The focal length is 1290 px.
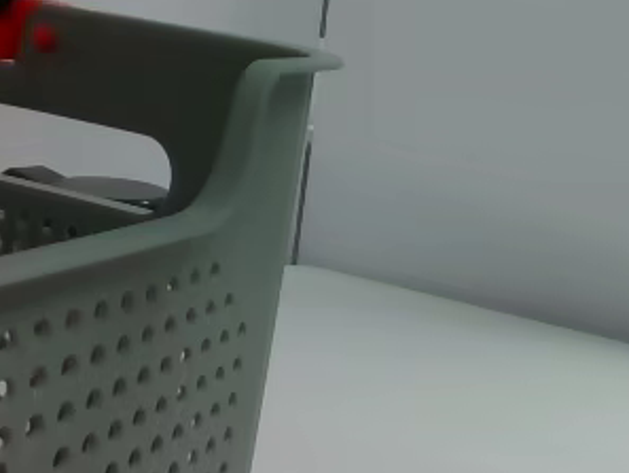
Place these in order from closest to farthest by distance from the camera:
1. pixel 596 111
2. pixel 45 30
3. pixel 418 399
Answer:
1. pixel 45 30
2. pixel 418 399
3. pixel 596 111

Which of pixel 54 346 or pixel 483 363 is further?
pixel 483 363

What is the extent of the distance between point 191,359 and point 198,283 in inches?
0.80

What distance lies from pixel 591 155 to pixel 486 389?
0.700ft

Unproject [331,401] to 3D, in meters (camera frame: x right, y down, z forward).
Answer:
(0.009, 0.083, 0.652)

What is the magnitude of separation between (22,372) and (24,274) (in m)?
0.027

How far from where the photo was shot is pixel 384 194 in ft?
2.943

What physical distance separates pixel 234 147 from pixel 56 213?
0.472 ft

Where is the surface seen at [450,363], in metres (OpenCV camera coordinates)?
(0.077, 0.072, 0.732)

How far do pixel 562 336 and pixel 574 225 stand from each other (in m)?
0.078

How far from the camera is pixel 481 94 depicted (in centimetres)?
85.9

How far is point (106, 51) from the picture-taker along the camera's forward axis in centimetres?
42.6

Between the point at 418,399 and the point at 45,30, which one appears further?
the point at 418,399

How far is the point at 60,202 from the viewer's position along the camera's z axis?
1.447 feet

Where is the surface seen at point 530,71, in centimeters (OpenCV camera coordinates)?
(14.3, -11.0, 84.4)

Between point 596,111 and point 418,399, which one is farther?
point 596,111

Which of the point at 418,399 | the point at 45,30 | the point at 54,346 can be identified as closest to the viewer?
the point at 54,346

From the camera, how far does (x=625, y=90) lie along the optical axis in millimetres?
821

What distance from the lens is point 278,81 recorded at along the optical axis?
325 mm

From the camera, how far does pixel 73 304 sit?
0.896 ft

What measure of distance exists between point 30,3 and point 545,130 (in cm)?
47.5

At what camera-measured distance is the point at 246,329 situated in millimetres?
356

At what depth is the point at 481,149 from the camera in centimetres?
86.5
